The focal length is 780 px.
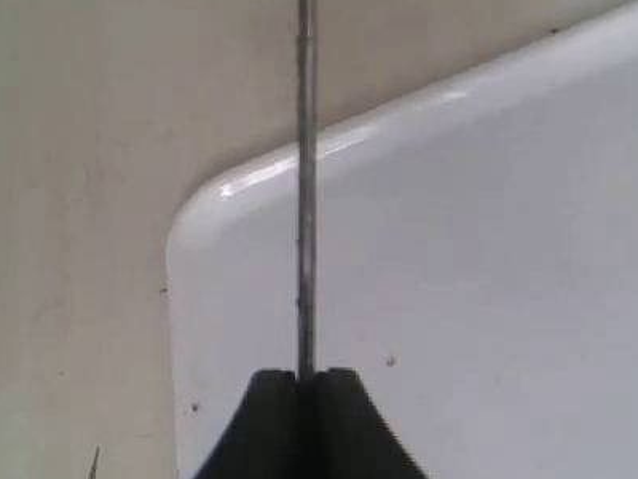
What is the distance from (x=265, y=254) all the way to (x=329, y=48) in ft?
0.354

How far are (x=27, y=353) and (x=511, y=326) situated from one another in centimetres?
20.1

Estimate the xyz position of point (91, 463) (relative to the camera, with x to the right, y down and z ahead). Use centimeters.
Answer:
(-8.4, 8.2, 29.2)

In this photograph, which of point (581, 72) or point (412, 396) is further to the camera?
point (581, 72)

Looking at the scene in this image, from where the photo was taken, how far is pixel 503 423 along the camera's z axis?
0.240 m

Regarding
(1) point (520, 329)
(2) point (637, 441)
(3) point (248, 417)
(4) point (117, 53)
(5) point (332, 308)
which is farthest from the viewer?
(4) point (117, 53)

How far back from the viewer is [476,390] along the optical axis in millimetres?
249

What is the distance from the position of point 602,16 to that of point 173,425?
22.0cm

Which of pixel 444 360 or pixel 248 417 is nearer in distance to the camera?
pixel 248 417

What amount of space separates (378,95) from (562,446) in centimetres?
16.1

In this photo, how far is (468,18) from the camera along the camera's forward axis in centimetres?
33.3

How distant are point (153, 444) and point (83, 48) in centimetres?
24.4

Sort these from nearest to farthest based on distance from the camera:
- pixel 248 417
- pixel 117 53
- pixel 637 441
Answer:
pixel 248 417 < pixel 637 441 < pixel 117 53

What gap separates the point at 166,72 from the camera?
394 mm

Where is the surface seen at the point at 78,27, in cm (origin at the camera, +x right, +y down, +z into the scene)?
(-13.8, -12.2, 44.5)

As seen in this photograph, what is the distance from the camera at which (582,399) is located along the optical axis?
0.235 metres

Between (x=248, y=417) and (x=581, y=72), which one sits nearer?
(x=248, y=417)

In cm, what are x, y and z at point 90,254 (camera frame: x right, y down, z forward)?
(-10.2, 0.7, 34.8)

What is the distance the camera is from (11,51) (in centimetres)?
46.0

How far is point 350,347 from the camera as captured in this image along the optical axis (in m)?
0.273

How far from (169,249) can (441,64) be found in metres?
0.136

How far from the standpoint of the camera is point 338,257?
29.5 cm

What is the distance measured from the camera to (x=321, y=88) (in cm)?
34.5
